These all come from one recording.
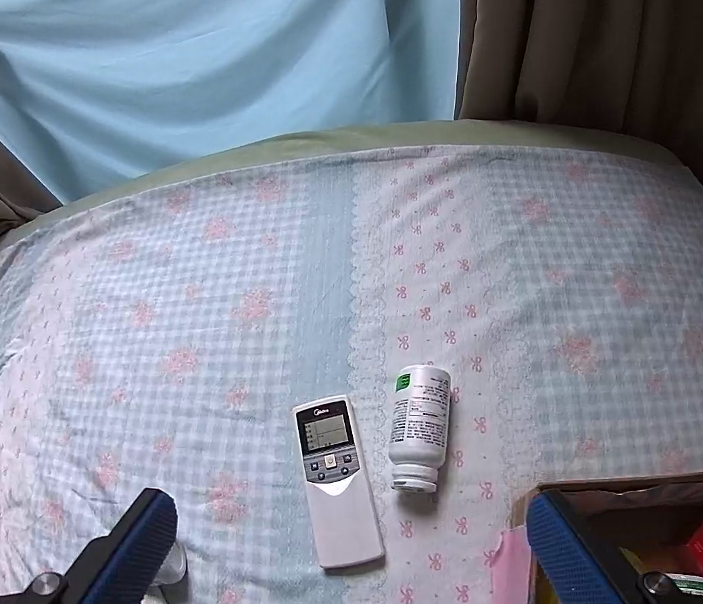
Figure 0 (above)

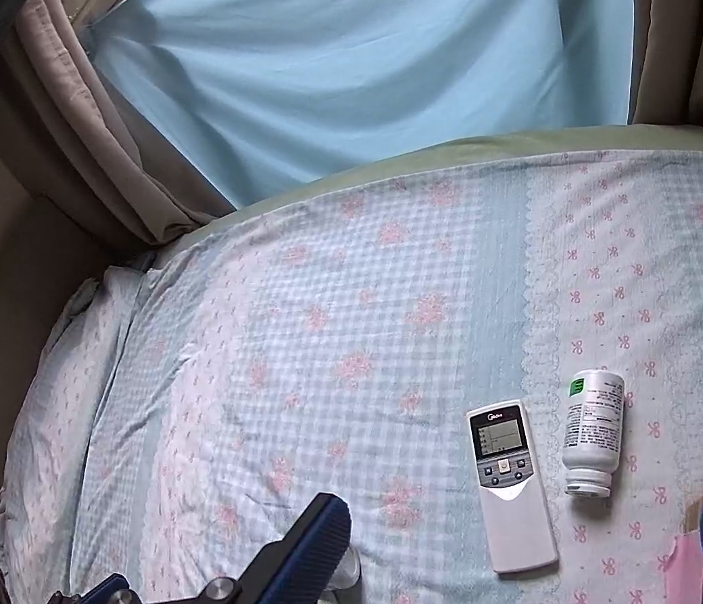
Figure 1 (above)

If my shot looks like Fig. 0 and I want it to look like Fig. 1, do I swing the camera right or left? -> Left.
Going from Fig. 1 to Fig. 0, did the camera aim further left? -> No.
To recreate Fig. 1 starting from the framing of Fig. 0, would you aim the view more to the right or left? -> Left.
